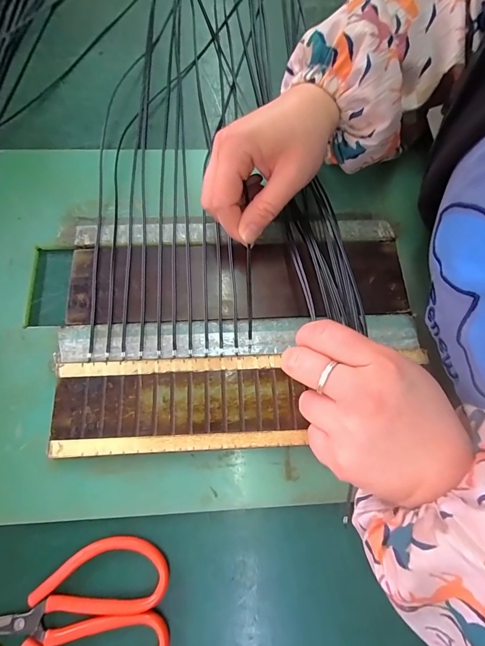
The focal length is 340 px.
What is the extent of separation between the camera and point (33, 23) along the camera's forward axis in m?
0.355

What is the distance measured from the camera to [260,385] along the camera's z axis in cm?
24.5

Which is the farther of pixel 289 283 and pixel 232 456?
pixel 289 283

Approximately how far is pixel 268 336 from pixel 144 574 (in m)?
0.177

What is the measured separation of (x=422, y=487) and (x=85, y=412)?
0.213 m

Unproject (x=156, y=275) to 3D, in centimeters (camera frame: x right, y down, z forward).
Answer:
(-7.0, -3.8, 27.4)

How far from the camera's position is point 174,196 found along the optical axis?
29.7 centimetres

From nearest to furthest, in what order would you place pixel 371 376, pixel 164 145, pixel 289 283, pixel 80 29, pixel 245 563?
1. pixel 371 376
2. pixel 245 563
3. pixel 289 283
4. pixel 164 145
5. pixel 80 29

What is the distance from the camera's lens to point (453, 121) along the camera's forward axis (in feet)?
0.710

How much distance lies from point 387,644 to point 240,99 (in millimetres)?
454

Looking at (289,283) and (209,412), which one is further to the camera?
(289,283)

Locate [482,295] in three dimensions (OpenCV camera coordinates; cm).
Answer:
(13.2, -1.5, 18.6)

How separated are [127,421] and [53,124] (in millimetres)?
290

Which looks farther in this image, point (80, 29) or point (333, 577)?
point (80, 29)

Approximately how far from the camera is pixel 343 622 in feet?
0.695

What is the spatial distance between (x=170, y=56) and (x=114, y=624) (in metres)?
0.486

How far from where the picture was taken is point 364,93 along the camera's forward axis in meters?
0.221

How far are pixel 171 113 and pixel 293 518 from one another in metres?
0.369

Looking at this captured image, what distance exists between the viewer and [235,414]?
0.238 m

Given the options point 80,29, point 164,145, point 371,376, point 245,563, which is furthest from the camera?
point 80,29

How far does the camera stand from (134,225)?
0.288 m

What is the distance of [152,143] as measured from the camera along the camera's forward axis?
0.317 metres

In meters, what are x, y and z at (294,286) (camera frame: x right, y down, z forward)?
(0.043, -0.030, 0.275)
